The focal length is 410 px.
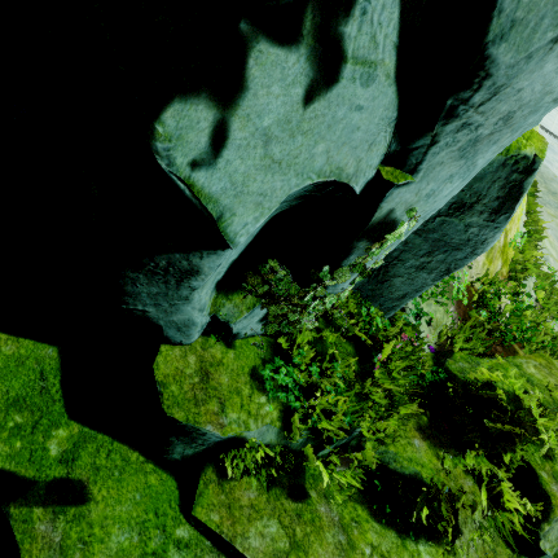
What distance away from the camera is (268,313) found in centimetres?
458

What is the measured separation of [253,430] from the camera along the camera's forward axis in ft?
14.2

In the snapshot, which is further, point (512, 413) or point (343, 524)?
point (512, 413)

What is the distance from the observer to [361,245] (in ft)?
13.0

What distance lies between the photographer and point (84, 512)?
12.8 feet

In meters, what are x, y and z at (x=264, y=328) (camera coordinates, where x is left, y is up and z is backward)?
(0.18, -0.56, -4.81)

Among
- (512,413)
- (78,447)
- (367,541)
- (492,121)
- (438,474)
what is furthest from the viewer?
(512,413)

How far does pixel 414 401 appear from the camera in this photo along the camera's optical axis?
571cm

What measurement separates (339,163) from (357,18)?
3.05 ft

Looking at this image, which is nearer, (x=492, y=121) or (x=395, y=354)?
(x=492, y=121)

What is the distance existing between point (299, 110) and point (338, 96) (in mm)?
318

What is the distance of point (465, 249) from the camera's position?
17.5 feet

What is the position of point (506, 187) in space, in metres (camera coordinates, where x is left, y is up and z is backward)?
(-2.50, 1.03, -4.78)

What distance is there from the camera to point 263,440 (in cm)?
443

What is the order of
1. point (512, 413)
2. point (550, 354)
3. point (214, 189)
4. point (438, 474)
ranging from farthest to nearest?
1. point (550, 354)
2. point (512, 413)
3. point (438, 474)
4. point (214, 189)

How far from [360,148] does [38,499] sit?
14.0ft

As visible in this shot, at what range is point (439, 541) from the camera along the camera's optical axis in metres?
5.00

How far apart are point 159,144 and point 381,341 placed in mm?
4351

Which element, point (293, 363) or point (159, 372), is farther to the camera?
point (293, 363)

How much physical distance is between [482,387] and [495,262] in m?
2.82

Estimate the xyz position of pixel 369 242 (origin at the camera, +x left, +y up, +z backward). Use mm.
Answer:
(-834, 350, -3962)

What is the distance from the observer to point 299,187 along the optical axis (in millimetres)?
2977

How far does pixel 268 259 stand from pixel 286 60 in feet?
6.44
